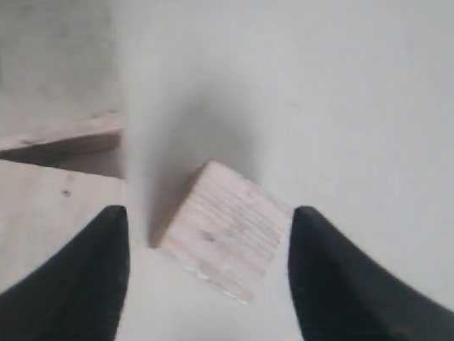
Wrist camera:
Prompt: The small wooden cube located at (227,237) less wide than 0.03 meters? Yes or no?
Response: No.

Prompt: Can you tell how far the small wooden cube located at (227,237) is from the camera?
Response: Somewhere near 19.2 centimeters.

